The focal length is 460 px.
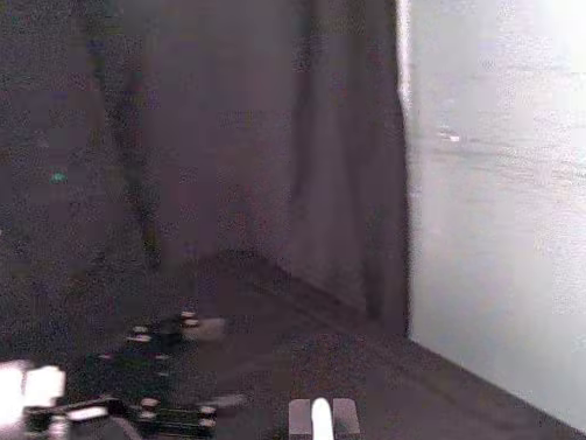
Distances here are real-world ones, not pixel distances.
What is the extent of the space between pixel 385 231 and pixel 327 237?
0.362 feet

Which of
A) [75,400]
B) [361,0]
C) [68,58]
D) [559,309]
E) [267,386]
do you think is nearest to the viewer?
[75,400]

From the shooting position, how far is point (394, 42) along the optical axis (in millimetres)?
789

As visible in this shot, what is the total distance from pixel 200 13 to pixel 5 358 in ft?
1.903

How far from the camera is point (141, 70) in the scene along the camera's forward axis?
710 mm

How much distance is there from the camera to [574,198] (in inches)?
25.25

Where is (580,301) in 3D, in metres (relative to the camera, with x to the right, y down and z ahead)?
(0.425, 0.121, 0.670)

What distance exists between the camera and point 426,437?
1.343 ft

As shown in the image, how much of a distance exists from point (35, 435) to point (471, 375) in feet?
1.335

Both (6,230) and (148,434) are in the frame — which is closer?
(148,434)

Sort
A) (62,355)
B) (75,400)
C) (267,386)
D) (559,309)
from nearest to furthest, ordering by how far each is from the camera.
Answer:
(75,400)
(267,386)
(62,355)
(559,309)

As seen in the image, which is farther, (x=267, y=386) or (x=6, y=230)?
(x=6, y=230)

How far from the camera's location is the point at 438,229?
85.1 centimetres

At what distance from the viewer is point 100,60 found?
2.226 feet

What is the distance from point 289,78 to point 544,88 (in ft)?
1.276

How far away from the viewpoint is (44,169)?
68.0 cm

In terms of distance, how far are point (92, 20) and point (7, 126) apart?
7.56 inches

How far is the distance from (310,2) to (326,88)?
0.137 meters

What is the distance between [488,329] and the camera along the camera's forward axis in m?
0.813

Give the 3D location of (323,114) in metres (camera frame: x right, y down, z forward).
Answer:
(0.053, -0.185, 0.821)

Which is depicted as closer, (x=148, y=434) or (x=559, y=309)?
(x=148, y=434)

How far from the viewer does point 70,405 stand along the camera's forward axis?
319 millimetres

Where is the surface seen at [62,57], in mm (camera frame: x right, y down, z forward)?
(-326, -228, 652)
